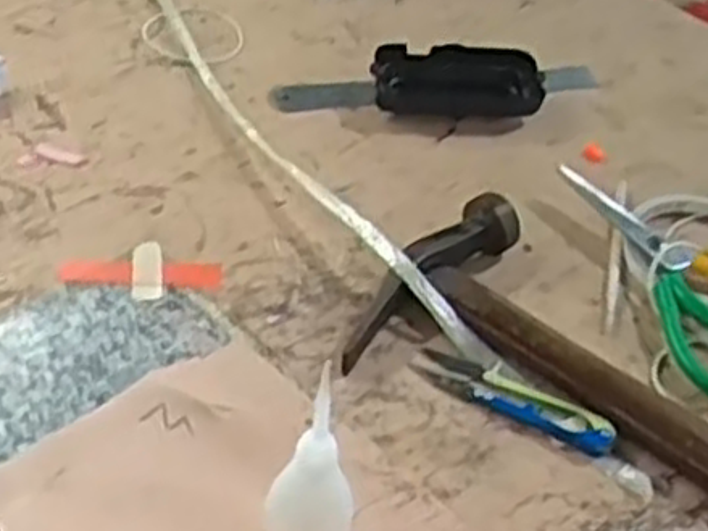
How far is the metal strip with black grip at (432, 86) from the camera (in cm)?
71.5
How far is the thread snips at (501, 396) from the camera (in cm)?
52.3
